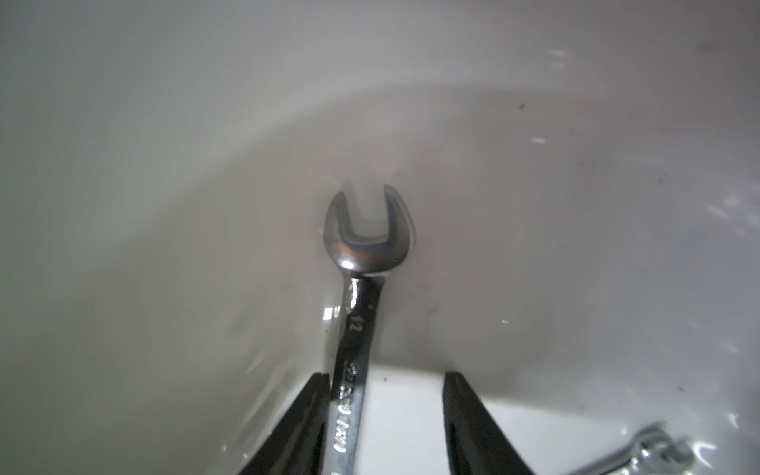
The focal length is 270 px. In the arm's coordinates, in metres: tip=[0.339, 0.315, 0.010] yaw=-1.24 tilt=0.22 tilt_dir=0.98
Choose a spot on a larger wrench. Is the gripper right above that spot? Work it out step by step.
Larger wrench: pixel (362, 313)
Going straight down, the gripper lands at: (382, 382)
Offset right in the picture ≈ -0.006 m
Offset up in the picture ≈ 0.028 m
Picture right, in the arm's axes = (cos(yaw), sin(yaw)) = (cos(-1.24), sin(-1.24)) = (0.325, -0.946)
Picture up, in the arm's axes = (-sin(yaw), cos(yaw)) = (0.946, 0.325)
Move = offset right × picture right + offset up × picture up = -0.006 × (0.325, -0.946) + 0.028 × (0.946, 0.325) = (0.025, 0.015) m
Target = tip + move = (0.339, 0.315) + (0.025, 0.015) = (0.364, 0.330) m
Distance to move = √(0.025² + 0.015²) = 0.029 m
Lined up (within 0.02 m)? 0.029 ≥ 0.02, so no
